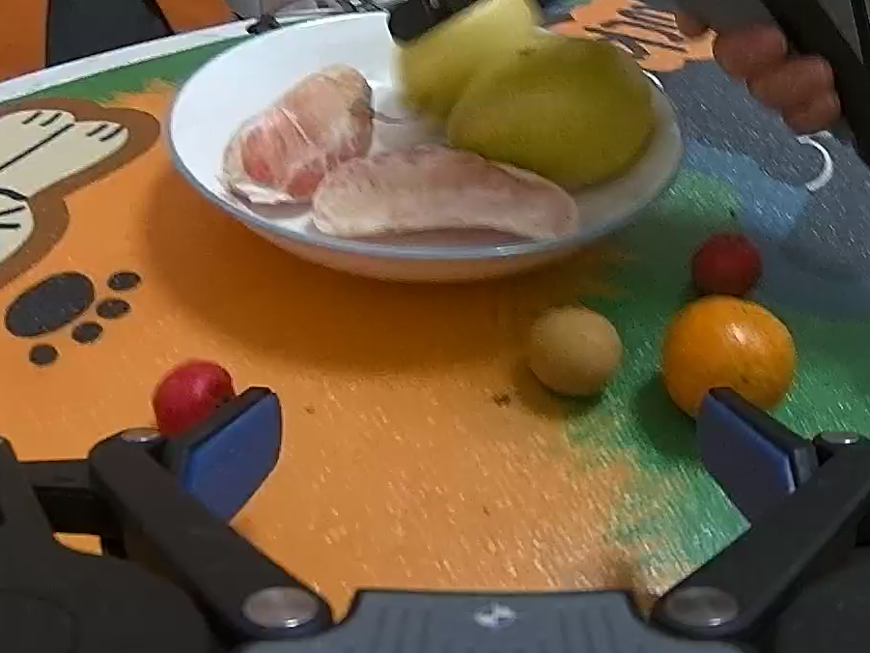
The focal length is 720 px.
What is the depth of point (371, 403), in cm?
20.3
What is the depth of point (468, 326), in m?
0.23
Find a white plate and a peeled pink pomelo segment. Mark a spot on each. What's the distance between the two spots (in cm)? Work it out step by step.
White plate: at (250, 76), depth ≈ 30.0 cm
Peeled pink pomelo segment: at (406, 189), depth ≈ 24.6 cm
Gap across the image ≈ 9.4 cm
Depth gap = 30.0 - 24.6 = 5.4 cm
Distance = √(gap across the image² + depth gap²) = √(9.4² + 5.4²) = 10.8 cm
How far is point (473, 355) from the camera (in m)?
0.22
